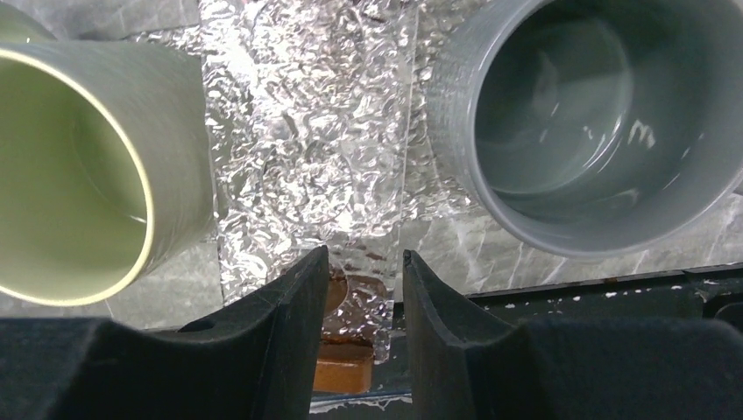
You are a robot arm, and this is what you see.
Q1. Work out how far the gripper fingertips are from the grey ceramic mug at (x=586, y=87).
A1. roughly 14.2 centimetres

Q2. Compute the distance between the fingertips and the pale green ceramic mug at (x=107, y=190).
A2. roughly 15.5 centimetres

